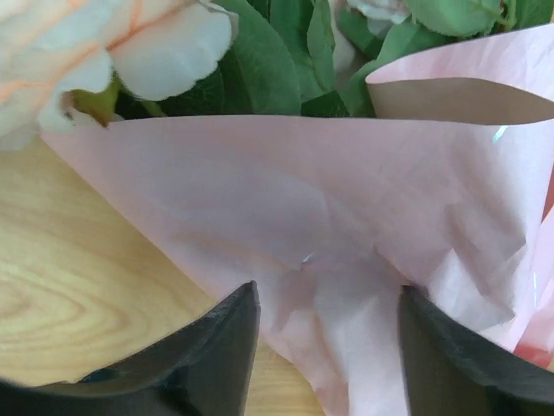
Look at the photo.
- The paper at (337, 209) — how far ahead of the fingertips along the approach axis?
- That'd be 0.008 m.
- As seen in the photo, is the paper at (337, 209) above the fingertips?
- Yep.
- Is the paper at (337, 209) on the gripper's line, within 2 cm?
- nope
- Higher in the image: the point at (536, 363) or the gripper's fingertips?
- In the image, the gripper's fingertips appear higher than the point at (536, 363).
